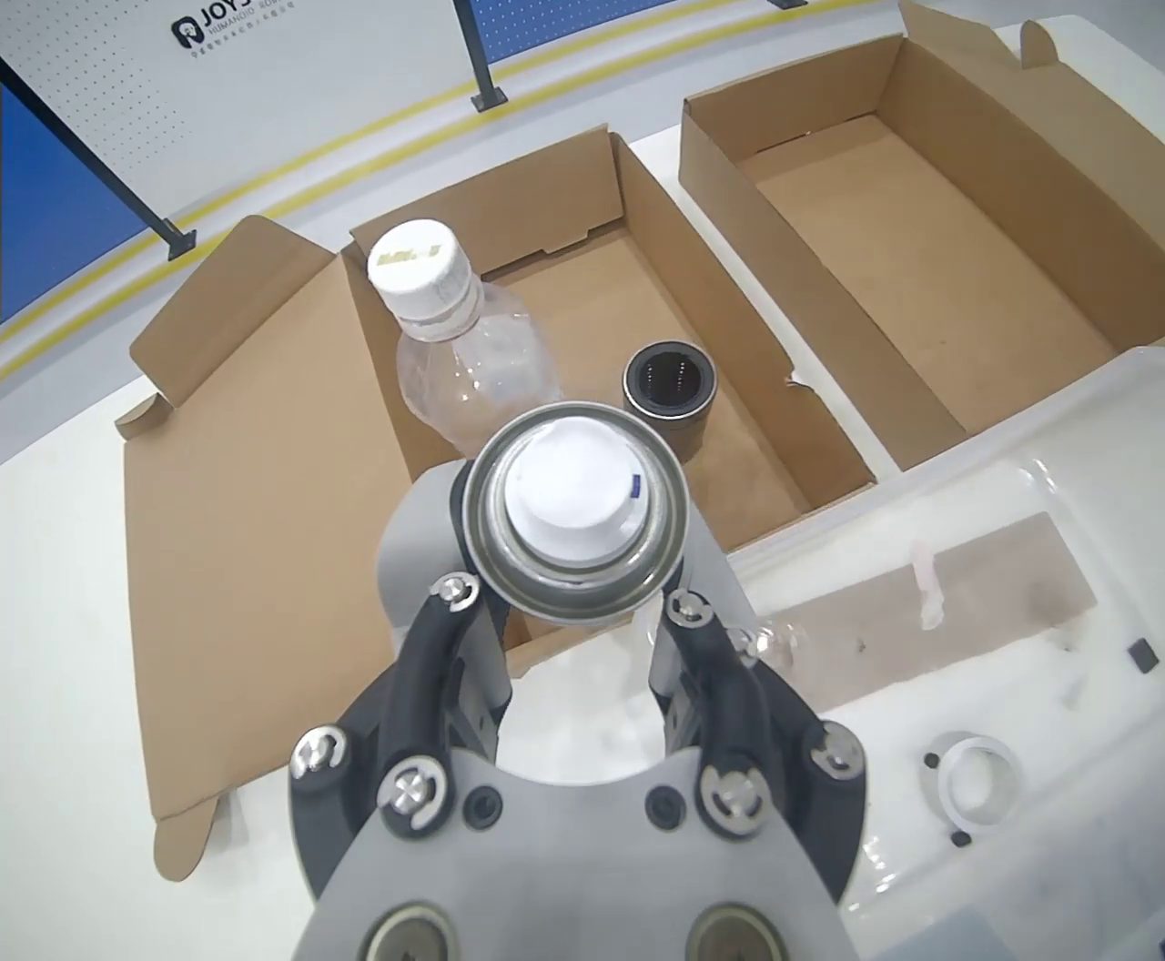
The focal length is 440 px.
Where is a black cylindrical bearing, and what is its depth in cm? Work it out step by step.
Position in the image: (671, 381)
Edges: (637, 351), (706, 419)
Span in pixels = sqrt((706 - 637)**2 + (419 - 351)**2) = 97 px
Real span ~ 5.5 cm
Distance = focal length * real span / span in pixels = 440 * 5.5 / 97 = 24.9 cm
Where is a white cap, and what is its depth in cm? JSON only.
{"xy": [575, 520], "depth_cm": 8.4}
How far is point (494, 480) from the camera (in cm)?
9.4
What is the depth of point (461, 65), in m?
1.70
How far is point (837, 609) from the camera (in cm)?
25.3
